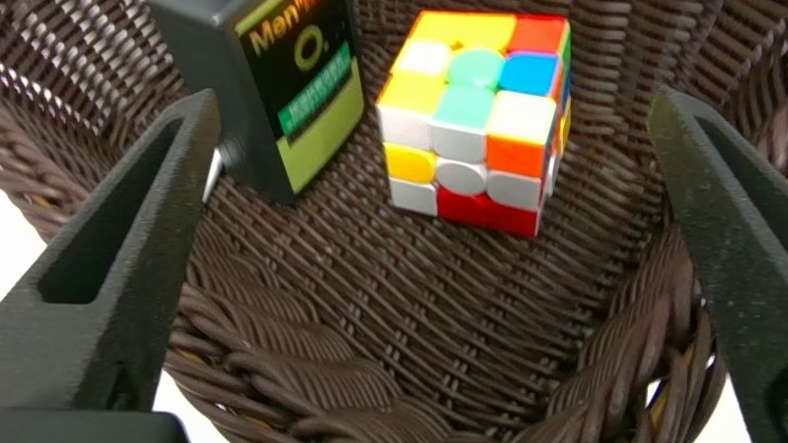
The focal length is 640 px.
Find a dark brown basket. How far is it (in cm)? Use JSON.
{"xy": [404, 344], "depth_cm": 22.4}
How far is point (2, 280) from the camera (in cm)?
28.3
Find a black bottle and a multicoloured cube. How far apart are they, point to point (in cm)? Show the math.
Black bottle: pixel (248, 2), depth ≈ 19.4 cm
Multicoloured cube: pixel (474, 105), depth ≈ 22.0 cm
Offset across the image ≈ 7.9 cm
Depth offset = 22.0 − 19.4 = 2.6 cm
Distance = √(offset across the image² + depth offset²) = √(7.9² + 2.6²) = 8.3 cm
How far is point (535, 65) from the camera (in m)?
0.23
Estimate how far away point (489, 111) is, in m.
0.22
